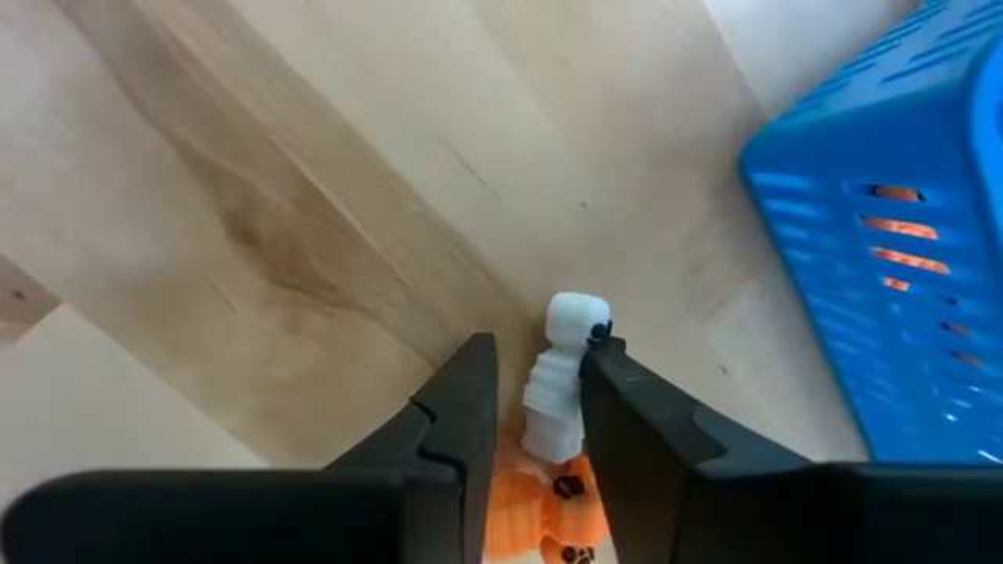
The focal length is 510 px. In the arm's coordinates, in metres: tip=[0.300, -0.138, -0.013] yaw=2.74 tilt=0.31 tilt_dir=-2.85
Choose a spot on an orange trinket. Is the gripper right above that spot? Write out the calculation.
Orange trinket: pixel (536, 505)
Spot straight below the gripper: (547, 365)
Offset right in the picture ~ -0.005 m
Offset up in the picture ~ -0.025 m
Picture right, in the arm's axes = (cos(yaw), sin(yaw)) = (cos(2.74), sin(2.74)) = (-0.920, 0.391)
Picture up, in the arm's axes = (-sin(yaw), cos(yaw)) = (-0.391, -0.920)
Move = offset right * picture right + offset up * picture up = -0.005 * (-0.920, 0.391) + (-0.025) * (-0.391, -0.920) = (0.014, 0.021) m
New position = tip + move = (0.300, -0.138) + (0.014, 0.021) = (0.314, -0.117) m
Distance to move = sqrt(0.014**2 + 0.021**2) = 0.025 m
Lined up (within 0.02 m)? 0.025 >= 0.02, so no
